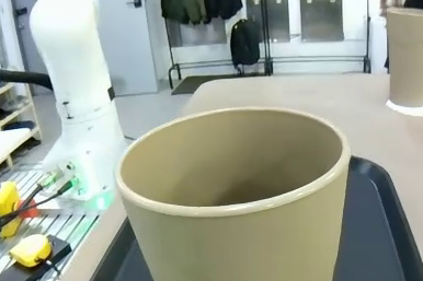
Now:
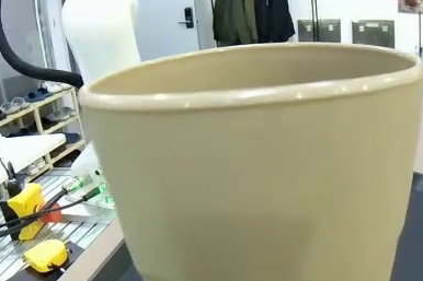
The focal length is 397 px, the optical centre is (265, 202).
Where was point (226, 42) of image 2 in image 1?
[174, 18]
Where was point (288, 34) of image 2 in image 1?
[236, 8]
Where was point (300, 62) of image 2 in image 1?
[268, 117]
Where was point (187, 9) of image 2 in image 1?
out of view
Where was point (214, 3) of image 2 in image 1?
out of view
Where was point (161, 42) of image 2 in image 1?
[110, 22]
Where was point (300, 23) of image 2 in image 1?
out of view
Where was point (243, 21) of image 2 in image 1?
out of view
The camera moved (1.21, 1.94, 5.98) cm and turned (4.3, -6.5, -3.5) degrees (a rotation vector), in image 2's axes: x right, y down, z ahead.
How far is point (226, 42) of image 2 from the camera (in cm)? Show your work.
Match in image 1: (174, 18)
Lens distortion: too large to triangulate
Depth by eye ≈ 342.7 cm
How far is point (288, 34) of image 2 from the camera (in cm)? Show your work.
Match in image 1: (236, 8)
Lens distortion: too large to triangulate
Depth by eye ≈ 340.5 cm
